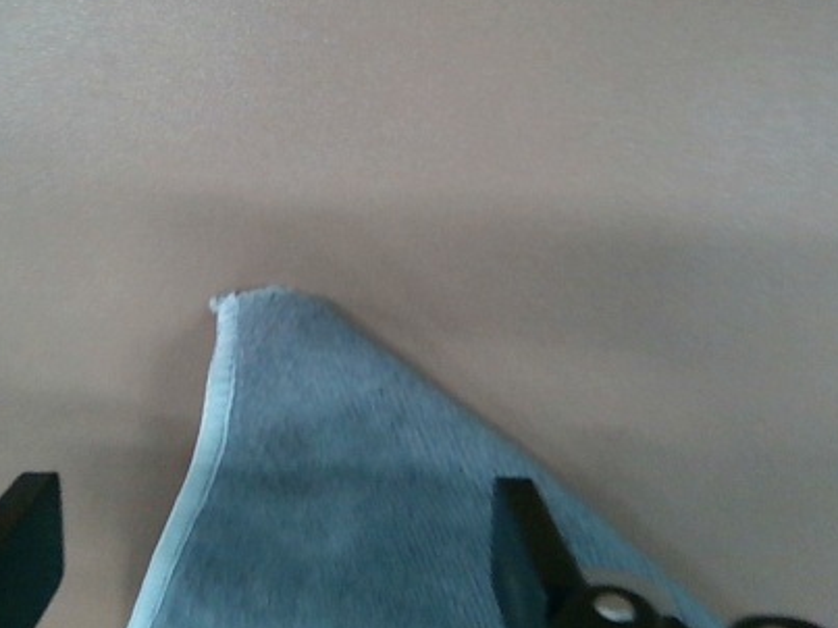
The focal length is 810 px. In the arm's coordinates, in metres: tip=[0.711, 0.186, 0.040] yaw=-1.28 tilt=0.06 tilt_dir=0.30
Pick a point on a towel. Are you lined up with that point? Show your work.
Towel: pixel (321, 564)
Spot straight below the gripper: (293, 439)
Offset right in the image ≈ 0.007 m
Offset up in the image ≈ -0.033 m
Image right, in the arm's axes = (cos(yaw), sin(yaw)) = (cos(-1.28), sin(-1.28)) = (0.287, -0.958)
Image up, in the arm's axes = (-sin(yaw), cos(yaw)) = (0.958, 0.287)
Move = offset right × image right + offset up × image up = 0.007 × (0.287, -0.958) + (-0.033) × (0.958, 0.287) = (-0.030, -0.016) m
Target = tip + move = (0.711, 0.186) + (-0.030, -0.016) = (0.681, 0.170) m
Distance to move = √((-0.030)² + (-0.016)²) = 0.034 m
Lined up (within 0.02 m)? 0.034 ≥ 0.02, so no
